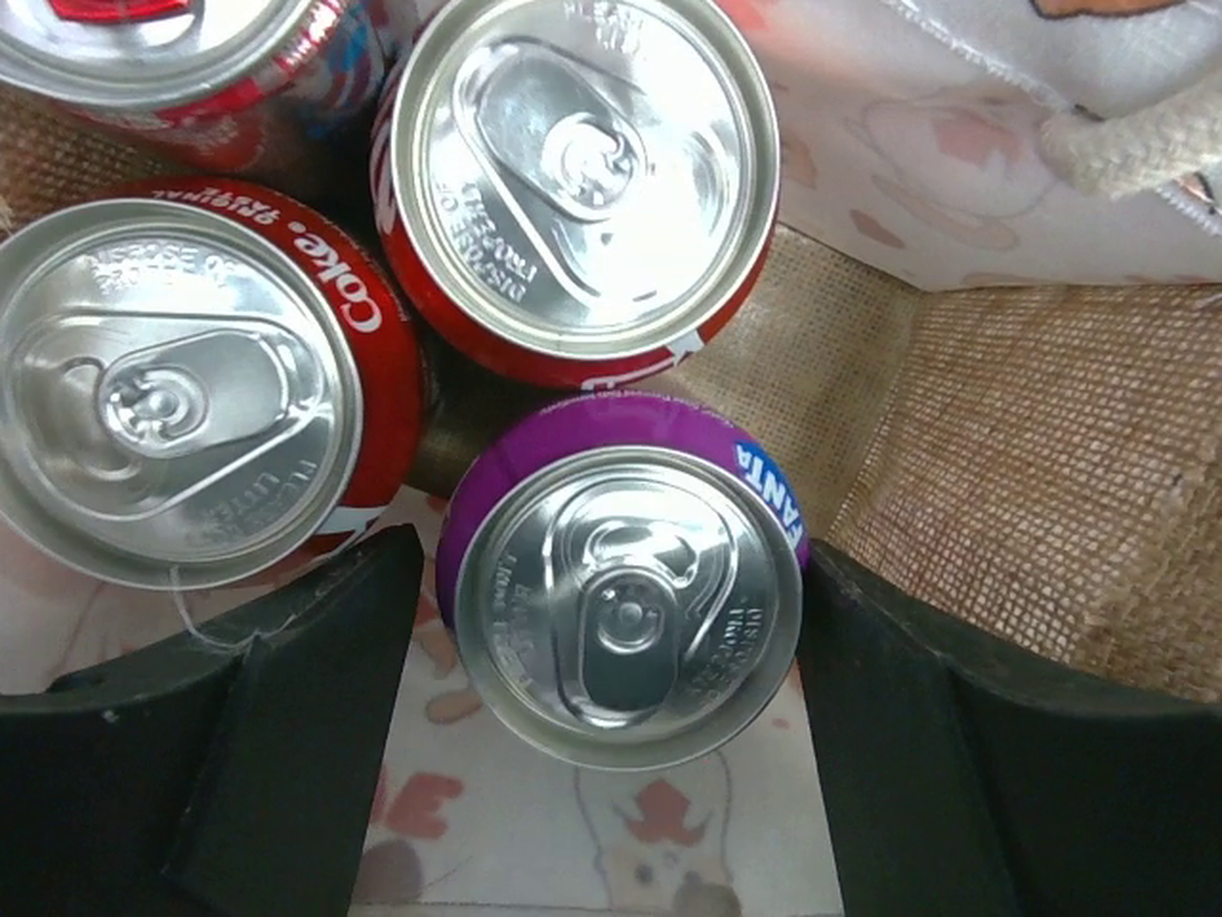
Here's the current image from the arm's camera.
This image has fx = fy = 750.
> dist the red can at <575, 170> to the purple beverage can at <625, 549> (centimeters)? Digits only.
5.6
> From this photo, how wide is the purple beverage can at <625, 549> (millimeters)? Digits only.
60
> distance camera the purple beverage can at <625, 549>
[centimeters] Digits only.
11.8
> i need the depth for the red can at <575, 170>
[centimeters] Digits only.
10.2
